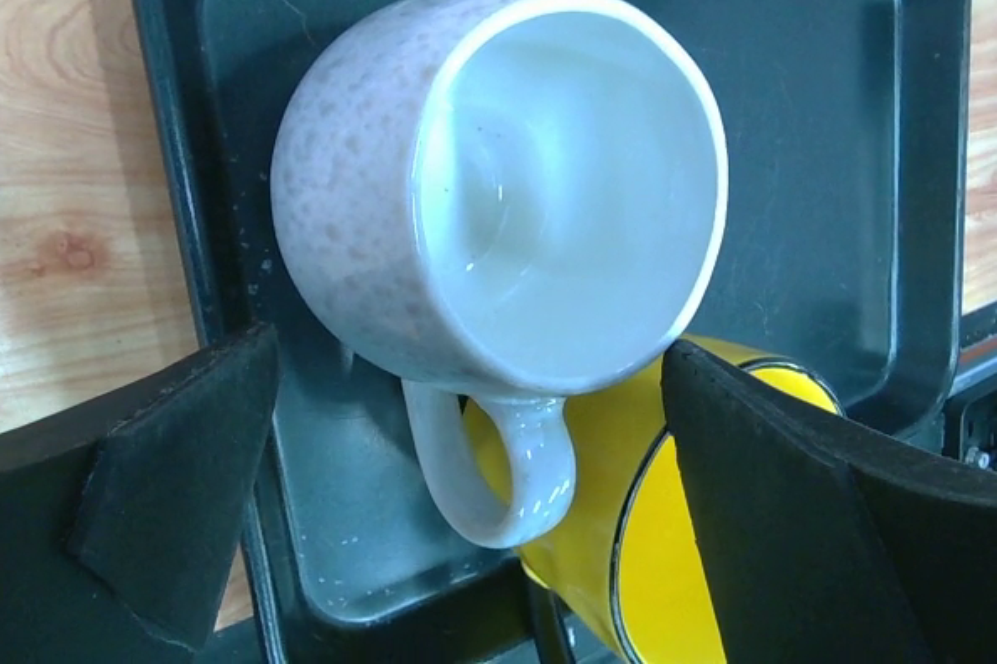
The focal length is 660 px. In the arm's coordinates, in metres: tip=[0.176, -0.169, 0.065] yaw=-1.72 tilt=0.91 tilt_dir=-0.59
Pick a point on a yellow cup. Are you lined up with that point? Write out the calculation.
Yellow cup: pixel (621, 562)
Spot straight below the gripper: (466, 348)
Gap right in the image ≈ 0.034 m
Gap up in the image ≈ -0.051 m
Image right, in the arm's axes = (cos(yaw), sin(yaw)) = (cos(-1.72), sin(-1.72)) = (-0.149, -0.989)
Image up, in the arm's axes = (-sin(yaw), cos(yaw)) = (0.989, -0.149)
Move = gap right · image right + gap up · image up = 0.034 · (-0.149, -0.989) + (-0.051) · (0.989, -0.149) = (-0.056, -0.026) m
Target = tip + move = (0.176, -0.169) + (-0.056, -0.026) = (0.120, -0.195) m
Distance to move = √((-0.056)² + (-0.026)²) = 0.062 m
Lined up (within 0.02 m)? 0.062 ≥ 0.02, so no
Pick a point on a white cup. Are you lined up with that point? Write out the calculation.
White cup: pixel (499, 181)
Spot straight below the gripper: (466, 348)
Gap right in the image ≈ 0.027 m
Gap up in the image ≈ 0.041 m
Image right, in the arm's axes = (cos(yaw), sin(yaw)) = (cos(-1.72), sin(-1.72)) = (-0.149, -0.989)
Image up, in the arm's axes = (-sin(yaw), cos(yaw)) = (0.989, -0.149)
Move = gap right · image right + gap up · image up = 0.027 · (-0.149, -0.989) + 0.041 · (0.989, -0.149) = (0.037, -0.033) m
Target = tip + move = (0.176, -0.169) + (0.037, -0.033) = (0.213, -0.202) m
Distance to move = √(0.037² + (-0.033)²) = 0.050 m
Lined up (within 0.02 m)? 0.050 ≥ 0.02, so no
